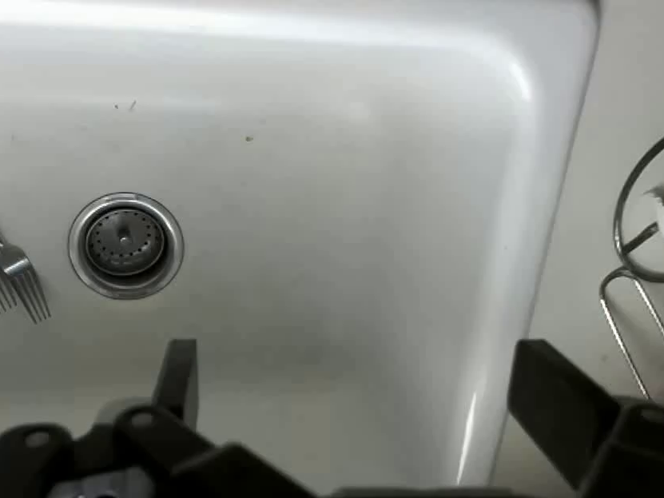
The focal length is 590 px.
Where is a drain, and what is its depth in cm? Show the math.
Pixel: (124, 245)
Edge pixels: (68, 245), (182, 245)
Span in pixels = 182 − 68 = 114 px
True span ≈ 11.3 cm
Depth = focal length × true span / span in pixels = 590 × 11.3 / 114 = 58.5 cm
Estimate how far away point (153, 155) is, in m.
0.562
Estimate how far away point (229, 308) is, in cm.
63.6
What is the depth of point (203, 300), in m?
0.628
